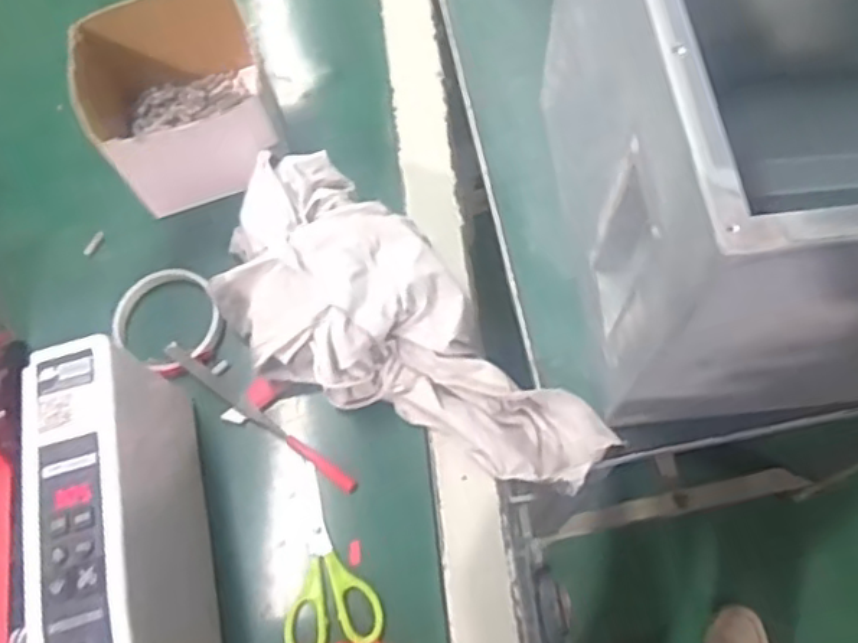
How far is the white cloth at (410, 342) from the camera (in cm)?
60.5
